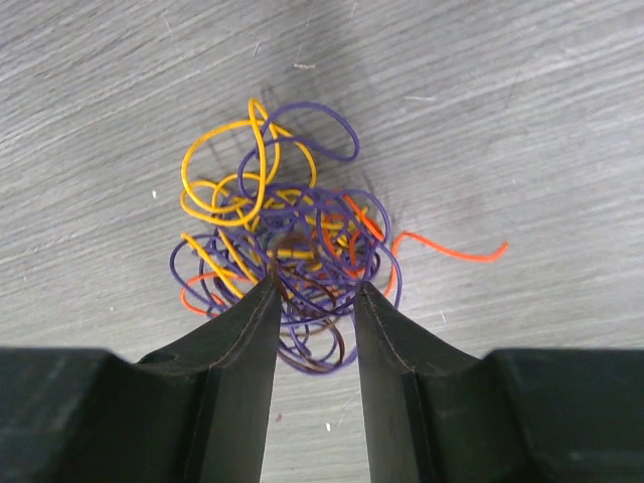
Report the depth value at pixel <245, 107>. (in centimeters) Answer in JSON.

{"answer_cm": 16.5}

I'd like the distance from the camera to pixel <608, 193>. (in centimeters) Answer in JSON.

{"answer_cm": 16.6}

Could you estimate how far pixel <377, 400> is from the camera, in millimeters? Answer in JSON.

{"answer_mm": 85}

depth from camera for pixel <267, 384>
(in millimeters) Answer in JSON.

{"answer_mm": 115}

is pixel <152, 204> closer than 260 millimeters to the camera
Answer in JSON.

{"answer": true}

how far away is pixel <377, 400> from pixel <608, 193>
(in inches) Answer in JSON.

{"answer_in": 5.8}

